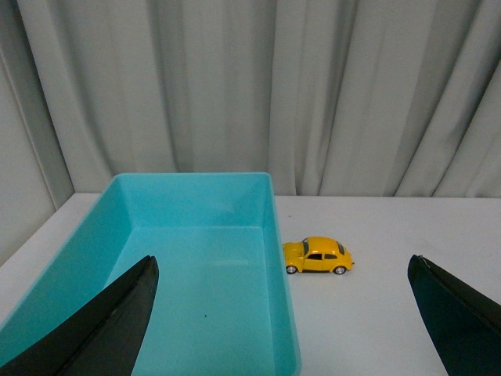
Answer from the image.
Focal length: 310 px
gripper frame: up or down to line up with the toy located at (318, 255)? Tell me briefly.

Go down.

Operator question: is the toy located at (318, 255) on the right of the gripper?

yes

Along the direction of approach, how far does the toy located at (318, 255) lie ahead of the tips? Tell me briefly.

0.250 m ahead.

